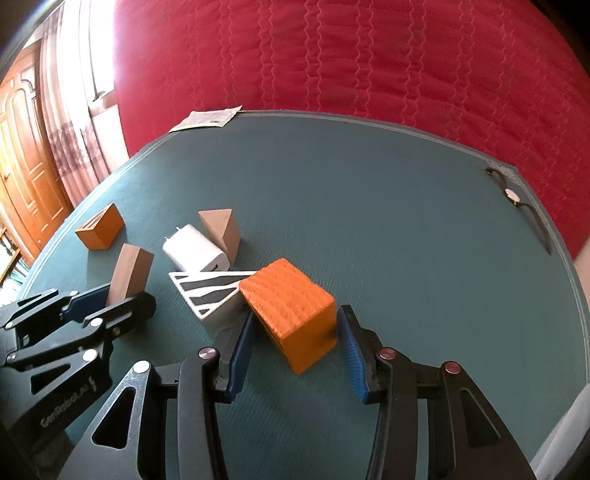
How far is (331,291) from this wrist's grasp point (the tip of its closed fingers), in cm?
2.8

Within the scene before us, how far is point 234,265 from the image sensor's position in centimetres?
15.9

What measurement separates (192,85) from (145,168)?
0.325 meters

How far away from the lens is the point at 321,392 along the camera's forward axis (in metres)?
0.102

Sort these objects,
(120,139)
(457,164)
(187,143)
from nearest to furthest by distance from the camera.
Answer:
(457,164), (187,143), (120,139)

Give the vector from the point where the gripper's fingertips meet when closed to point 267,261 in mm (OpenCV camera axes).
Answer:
(-21, -28, 32)

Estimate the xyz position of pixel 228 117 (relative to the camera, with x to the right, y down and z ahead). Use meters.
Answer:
(-0.138, -0.268, 0.396)

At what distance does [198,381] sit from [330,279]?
0.352 ft

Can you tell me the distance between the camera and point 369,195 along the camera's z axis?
21.0 centimetres

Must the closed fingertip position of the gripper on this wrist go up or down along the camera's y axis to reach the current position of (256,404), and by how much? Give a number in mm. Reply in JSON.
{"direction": "down", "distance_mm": 45}

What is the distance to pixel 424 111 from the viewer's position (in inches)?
13.08

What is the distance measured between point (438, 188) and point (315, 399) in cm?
25.1

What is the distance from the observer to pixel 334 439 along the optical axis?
0.274 ft

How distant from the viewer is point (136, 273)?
0.119 meters

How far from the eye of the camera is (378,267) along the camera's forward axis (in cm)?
15.4

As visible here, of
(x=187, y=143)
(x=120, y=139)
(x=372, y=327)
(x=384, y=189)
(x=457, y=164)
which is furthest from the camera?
(x=120, y=139)

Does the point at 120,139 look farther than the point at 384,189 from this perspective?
Yes

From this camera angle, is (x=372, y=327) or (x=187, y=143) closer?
(x=372, y=327)

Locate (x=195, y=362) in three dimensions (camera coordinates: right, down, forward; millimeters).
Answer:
(-36, 41, 69)

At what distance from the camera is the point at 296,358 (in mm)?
99

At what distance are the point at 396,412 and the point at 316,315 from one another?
53mm

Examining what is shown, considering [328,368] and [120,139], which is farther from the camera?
[120,139]

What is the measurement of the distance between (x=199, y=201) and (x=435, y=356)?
0.788ft

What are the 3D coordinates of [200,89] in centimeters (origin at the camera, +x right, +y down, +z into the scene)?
(-23.9, -40.0, 43.0)

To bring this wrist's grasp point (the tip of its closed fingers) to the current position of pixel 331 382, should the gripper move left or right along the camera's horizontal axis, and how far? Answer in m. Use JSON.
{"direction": "right", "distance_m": 0.018}

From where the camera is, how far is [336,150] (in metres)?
0.277

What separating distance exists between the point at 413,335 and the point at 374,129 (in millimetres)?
347
